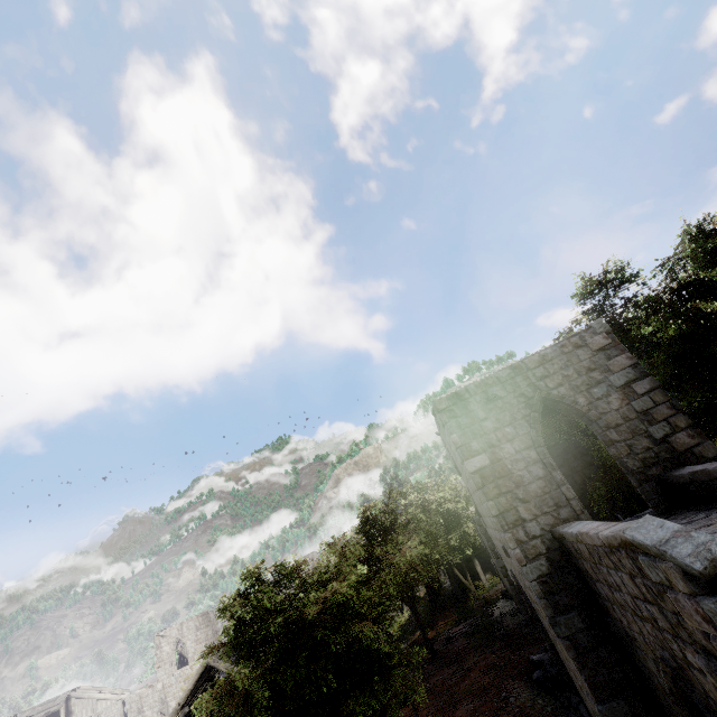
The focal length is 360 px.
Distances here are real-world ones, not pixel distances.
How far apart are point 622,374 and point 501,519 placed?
5.58m

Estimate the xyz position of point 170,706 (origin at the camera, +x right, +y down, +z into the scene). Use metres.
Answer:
(-19.97, 37.02, 38.16)

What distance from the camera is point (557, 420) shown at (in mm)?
12281

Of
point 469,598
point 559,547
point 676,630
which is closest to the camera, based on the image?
point 676,630

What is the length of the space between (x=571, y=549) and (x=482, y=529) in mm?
11838

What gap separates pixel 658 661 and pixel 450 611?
90.4 feet

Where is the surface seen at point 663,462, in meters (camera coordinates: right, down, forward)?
(8.16, 2.77, 9.59)

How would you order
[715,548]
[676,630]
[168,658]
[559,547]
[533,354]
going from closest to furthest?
[715,548]
[676,630]
[559,547]
[533,354]
[168,658]

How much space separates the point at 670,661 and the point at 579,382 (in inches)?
265

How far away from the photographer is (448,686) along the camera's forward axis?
1556 cm

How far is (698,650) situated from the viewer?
4855mm

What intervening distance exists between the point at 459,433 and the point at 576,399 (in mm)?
3564

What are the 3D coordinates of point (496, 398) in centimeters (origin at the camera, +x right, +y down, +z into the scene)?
(435, 125, 1127)

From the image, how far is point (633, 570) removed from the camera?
18.6 feet

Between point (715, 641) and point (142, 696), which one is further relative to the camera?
point (142, 696)

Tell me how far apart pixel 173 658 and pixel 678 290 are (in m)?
55.0

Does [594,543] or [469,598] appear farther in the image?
[469,598]

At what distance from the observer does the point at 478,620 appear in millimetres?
20328

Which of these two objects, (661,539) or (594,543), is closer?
(661,539)

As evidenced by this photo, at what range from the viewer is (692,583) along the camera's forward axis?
4238mm

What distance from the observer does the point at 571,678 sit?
34.4ft

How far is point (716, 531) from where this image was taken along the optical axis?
20.4 feet

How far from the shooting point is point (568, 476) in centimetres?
1477
